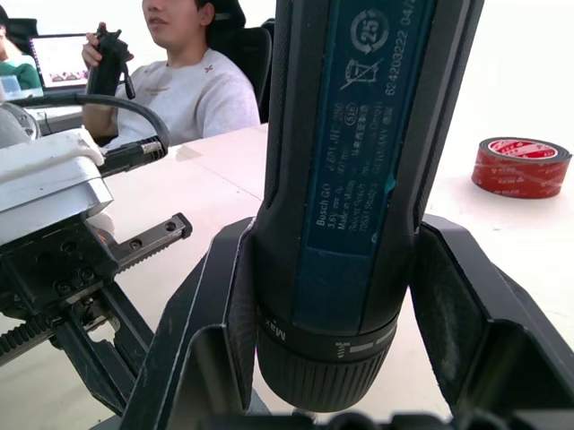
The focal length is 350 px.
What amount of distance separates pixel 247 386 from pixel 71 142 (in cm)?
8.5

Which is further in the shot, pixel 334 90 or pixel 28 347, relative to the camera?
pixel 28 347

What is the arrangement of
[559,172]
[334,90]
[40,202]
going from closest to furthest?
[334,90] < [40,202] < [559,172]

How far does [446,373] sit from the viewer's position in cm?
6.7

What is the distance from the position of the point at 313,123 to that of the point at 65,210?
0.08 meters

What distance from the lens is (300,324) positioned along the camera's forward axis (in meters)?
0.08

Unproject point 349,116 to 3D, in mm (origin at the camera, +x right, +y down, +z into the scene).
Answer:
(11, -16, 61)

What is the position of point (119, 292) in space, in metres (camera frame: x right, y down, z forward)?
(-0.069, 0.034, 0.144)

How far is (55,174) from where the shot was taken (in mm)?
100

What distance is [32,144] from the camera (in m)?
0.10

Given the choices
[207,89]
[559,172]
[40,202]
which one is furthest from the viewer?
[207,89]

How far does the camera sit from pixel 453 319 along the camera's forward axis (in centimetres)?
6.4

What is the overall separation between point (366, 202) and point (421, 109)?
0.02 meters

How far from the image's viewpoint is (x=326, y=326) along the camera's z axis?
0.08m

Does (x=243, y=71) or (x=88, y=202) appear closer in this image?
(x=88, y=202)

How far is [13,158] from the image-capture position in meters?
0.10

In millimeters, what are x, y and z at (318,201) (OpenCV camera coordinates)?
(6, -2, 67)

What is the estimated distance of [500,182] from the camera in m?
0.40

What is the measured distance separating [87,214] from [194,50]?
35.00 inches

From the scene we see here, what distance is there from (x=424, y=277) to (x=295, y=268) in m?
0.03

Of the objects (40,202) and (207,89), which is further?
(207,89)

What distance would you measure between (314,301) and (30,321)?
12.2 centimetres

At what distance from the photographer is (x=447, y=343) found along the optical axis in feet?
0.22
